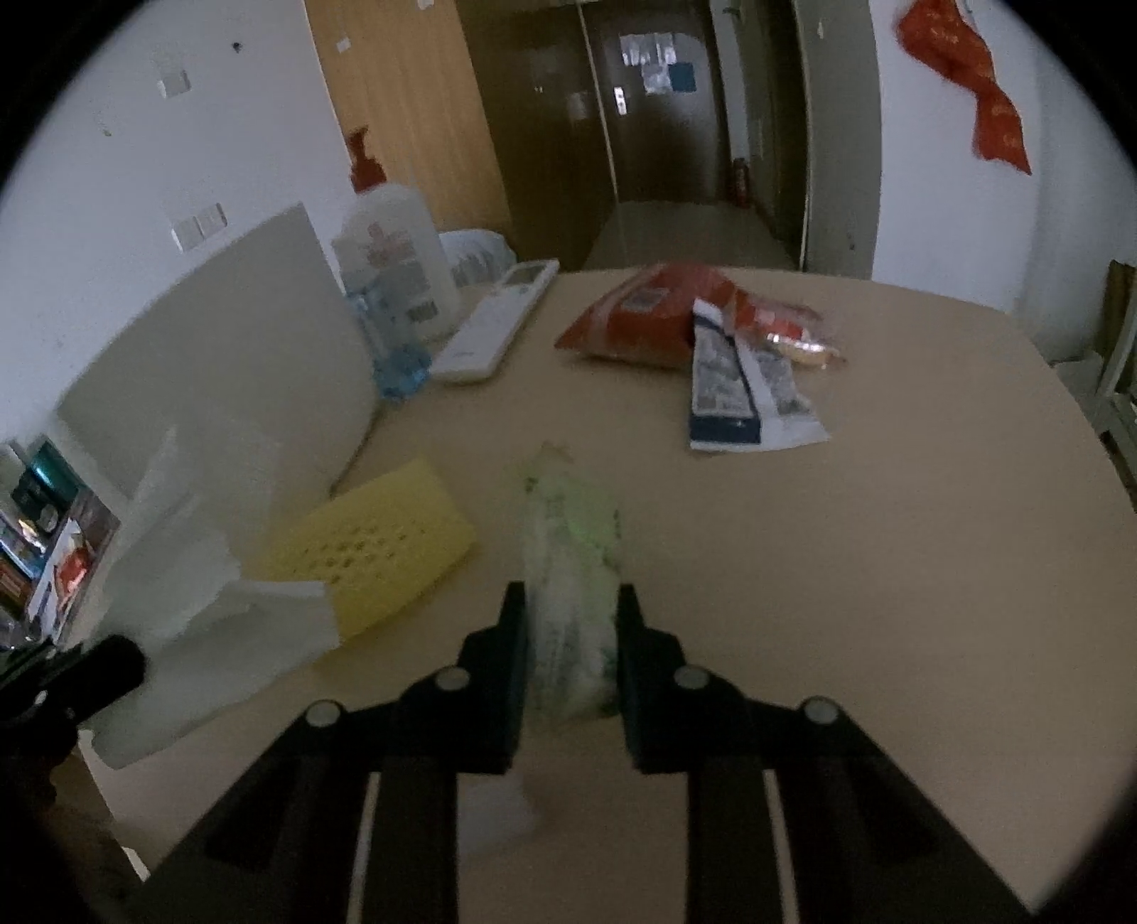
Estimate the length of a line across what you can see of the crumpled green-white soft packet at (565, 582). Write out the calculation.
Physical size ~ 2.5 cm
Opposite edges: (524, 582), (620, 582)
Size in pixels = 620 - 524 = 96 px
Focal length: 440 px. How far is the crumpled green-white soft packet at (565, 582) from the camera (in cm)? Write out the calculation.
Depth = focal length * physical size / size in pixels = 440 * 2.5 / 96 = 11.5 cm
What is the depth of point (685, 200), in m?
3.094
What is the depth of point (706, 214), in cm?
276.0
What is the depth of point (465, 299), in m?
0.378
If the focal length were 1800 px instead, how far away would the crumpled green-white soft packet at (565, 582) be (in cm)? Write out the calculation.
Depth = focal length * physical size / size in pixels = 1800 * 2.5 / 96 = 46.9 cm
